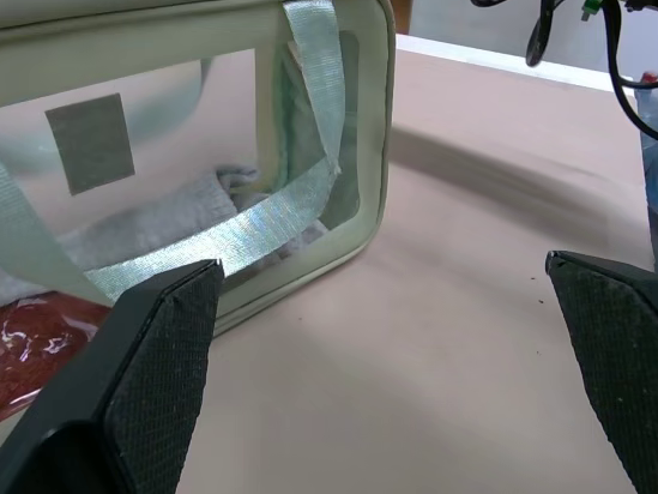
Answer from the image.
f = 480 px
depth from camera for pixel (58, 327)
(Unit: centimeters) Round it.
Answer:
22 centimeters.
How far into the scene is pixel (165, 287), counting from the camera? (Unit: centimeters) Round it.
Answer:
8 centimeters.
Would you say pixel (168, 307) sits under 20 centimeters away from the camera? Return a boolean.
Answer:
True
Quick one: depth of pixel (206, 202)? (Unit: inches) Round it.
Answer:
11 inches.
